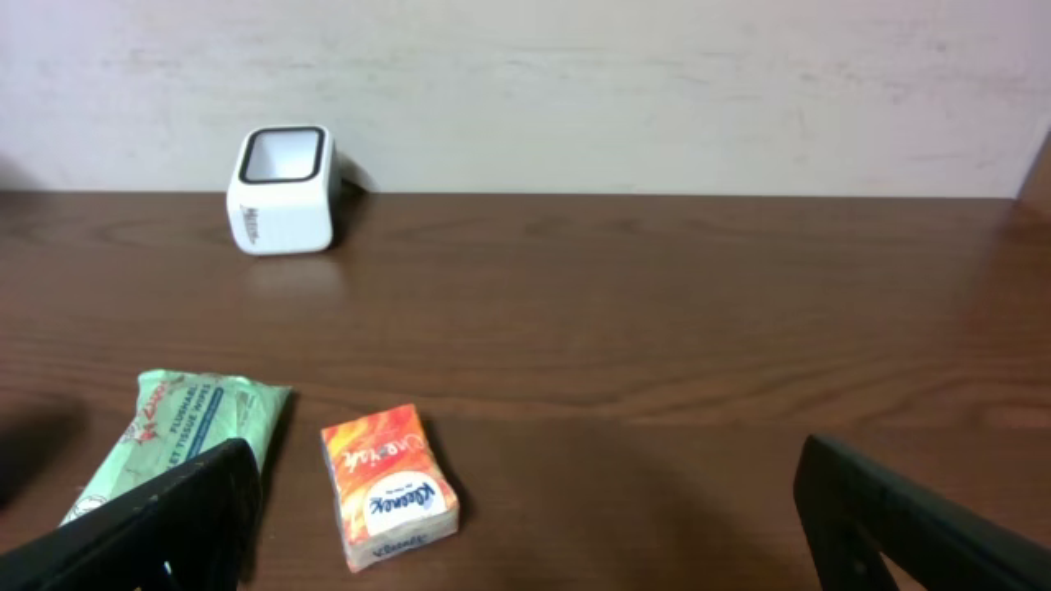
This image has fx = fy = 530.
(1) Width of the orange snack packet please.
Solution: Somewhere near 4.8 cm.
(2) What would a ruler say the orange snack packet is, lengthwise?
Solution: It measures roughly 6.9 cm.
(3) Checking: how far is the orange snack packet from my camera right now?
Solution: I'd say 24.2 cm.
